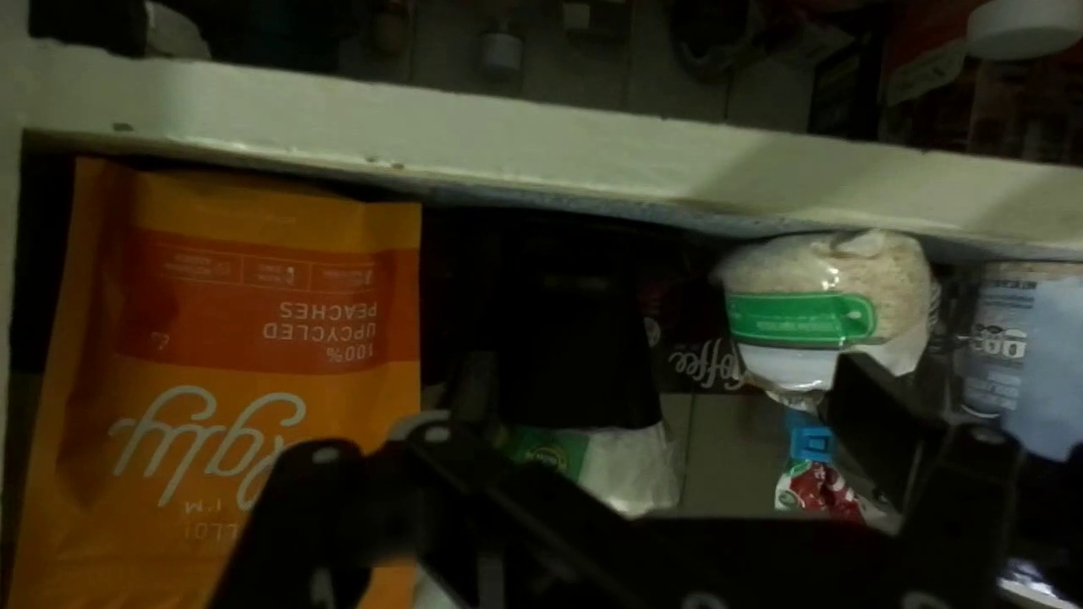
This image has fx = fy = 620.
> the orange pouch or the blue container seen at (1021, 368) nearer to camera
the orange pouch
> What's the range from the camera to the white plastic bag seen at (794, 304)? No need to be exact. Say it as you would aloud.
twenty-two centimetres
